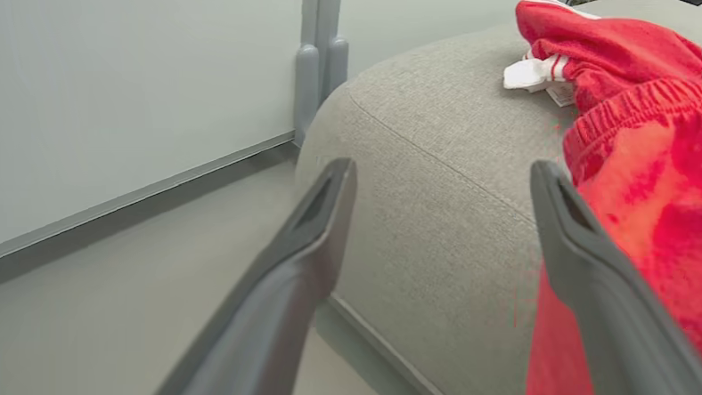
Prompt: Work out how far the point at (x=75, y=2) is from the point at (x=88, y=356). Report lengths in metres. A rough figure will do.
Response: Approx. 0.38 m.

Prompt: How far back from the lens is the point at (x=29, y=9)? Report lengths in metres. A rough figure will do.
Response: Approx. 0.43 m.

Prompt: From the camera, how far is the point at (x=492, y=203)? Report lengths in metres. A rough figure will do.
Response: Approx. 0.32 m.

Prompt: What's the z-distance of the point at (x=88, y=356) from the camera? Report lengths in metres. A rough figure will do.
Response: Approx. 0.55 m.

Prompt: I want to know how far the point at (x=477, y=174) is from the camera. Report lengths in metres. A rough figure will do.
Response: Approx. 0.34 m.

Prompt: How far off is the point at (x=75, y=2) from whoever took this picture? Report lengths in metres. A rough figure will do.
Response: Approx. 0.45 m.

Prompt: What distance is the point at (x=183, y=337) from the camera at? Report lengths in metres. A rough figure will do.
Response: Approx. 0.57 m.

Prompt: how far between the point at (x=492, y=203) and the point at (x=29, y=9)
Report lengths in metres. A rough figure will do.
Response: Approx. 0.46 m.

